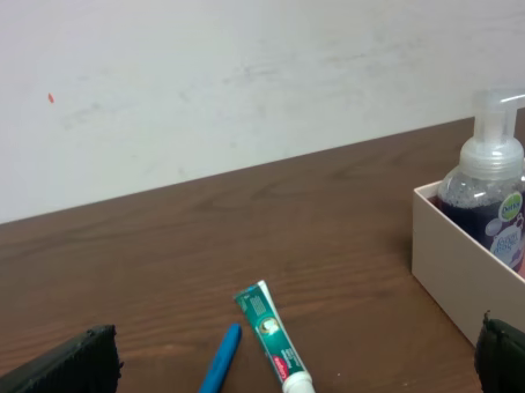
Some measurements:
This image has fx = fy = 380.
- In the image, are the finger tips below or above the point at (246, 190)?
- Below
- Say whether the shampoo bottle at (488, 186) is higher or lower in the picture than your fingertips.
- Higher
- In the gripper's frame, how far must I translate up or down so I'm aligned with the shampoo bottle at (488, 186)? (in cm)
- Down 3.1 centimetres
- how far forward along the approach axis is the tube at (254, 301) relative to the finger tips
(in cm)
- 19.4 centimetres
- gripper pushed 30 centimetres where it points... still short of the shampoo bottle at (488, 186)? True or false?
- False
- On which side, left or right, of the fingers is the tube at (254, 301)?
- Left
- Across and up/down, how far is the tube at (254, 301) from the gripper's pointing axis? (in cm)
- Left 3.1 centimetres, then down 14.9 centimetres
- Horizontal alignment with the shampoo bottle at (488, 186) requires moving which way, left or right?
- Right
